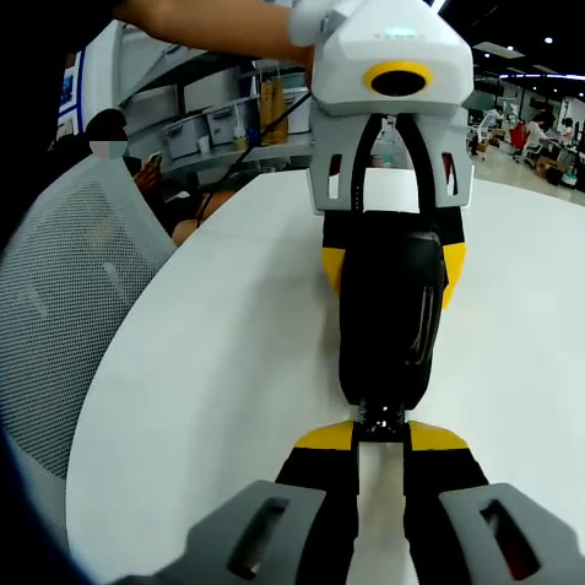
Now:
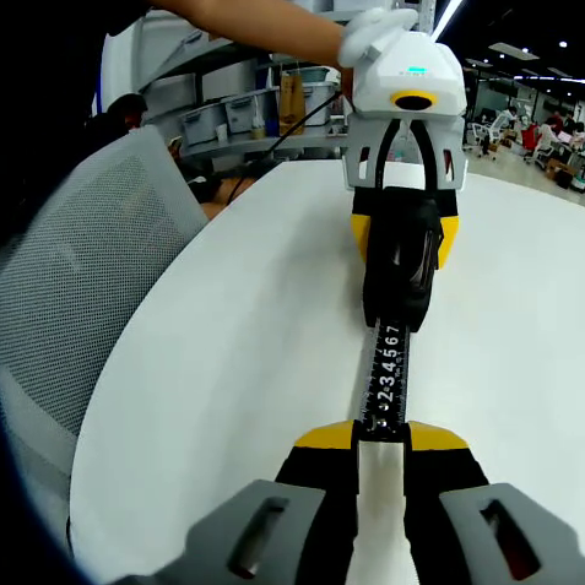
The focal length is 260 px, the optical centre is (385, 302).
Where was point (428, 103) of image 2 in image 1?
[420, 82]
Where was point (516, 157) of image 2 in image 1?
[506, 156]
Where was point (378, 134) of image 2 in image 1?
[352, 136]
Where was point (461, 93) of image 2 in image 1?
[467, 65]
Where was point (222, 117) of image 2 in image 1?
[204, 128]
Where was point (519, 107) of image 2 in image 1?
[505, 106]
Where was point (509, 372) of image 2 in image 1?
[530, 430]
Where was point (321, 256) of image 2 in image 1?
[297, 291]
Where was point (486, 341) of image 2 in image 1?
[502, 394]
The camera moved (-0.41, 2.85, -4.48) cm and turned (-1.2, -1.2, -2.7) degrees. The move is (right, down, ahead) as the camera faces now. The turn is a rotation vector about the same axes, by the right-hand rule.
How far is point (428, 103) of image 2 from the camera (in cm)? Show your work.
Same point in image 1: (420, 82)
Lens distortion: too large to triangulate
Depth ≈ 11.5 cm
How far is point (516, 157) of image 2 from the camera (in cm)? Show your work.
Same point in image 1: (506, 156)
Lens distortion: too large to triangulate
Depth ≈ 380.5 cm
